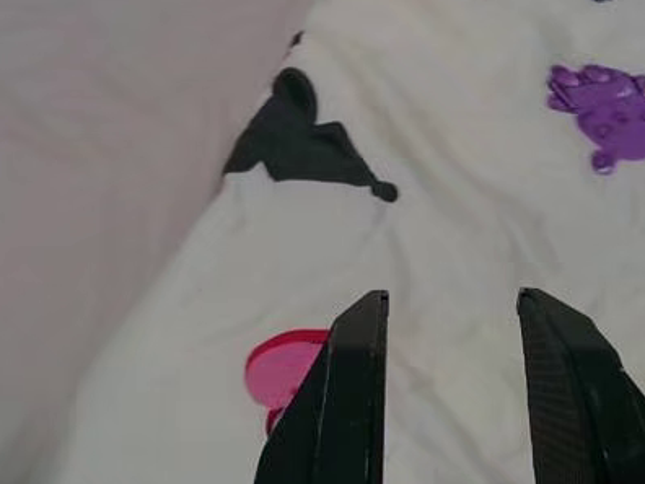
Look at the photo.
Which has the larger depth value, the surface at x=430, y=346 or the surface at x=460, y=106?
Comparing the surface at x=430, y=346 with the surface at x=460, y=106, the object at greater depth is the surface at x=460, y=106.
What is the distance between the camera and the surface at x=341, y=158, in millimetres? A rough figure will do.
Seen from the camera, the surface at x=341, y=158 lies at a depth of 463 millimeters.
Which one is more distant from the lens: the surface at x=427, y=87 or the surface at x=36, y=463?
Measured from the camera, the farther of the surface at x=427, y=87 and the surface at x=36, y=463 is the surface at x=427, y=87.
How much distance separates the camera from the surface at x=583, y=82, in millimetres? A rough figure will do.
Judging by eye, the surface at x=583, y=82 is 479 millimeters from the camera.
